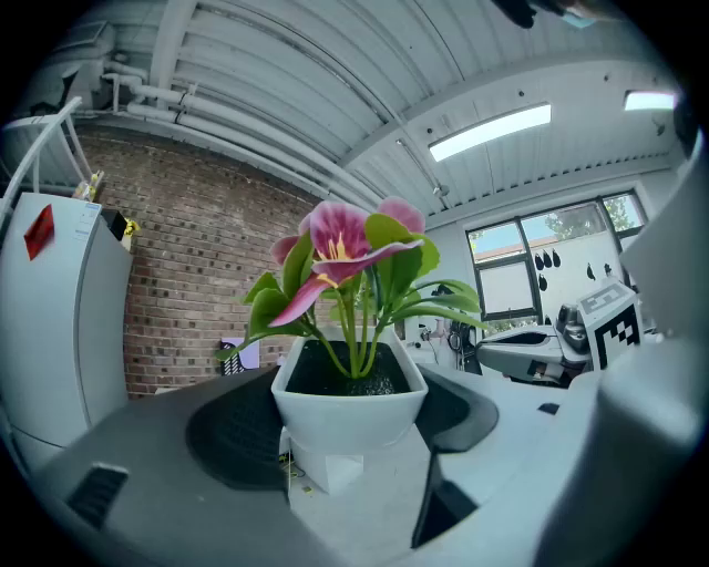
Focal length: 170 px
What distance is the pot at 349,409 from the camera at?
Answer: Approximately 5.8cm
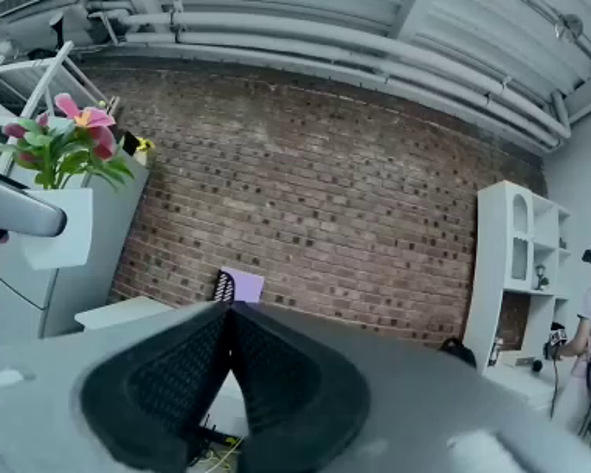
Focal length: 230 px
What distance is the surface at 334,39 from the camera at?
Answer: Approximately 116.9cm
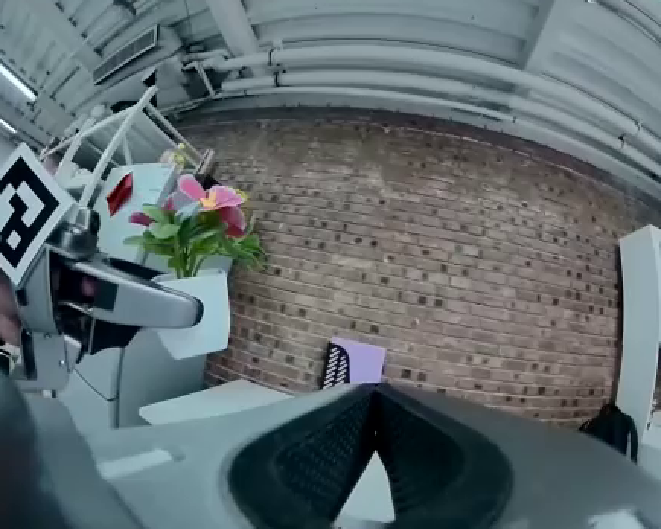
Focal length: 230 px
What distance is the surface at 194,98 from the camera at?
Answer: Approximately 166.6cm
